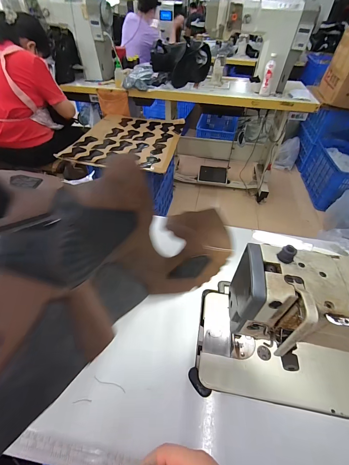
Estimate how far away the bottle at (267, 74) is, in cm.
136.5
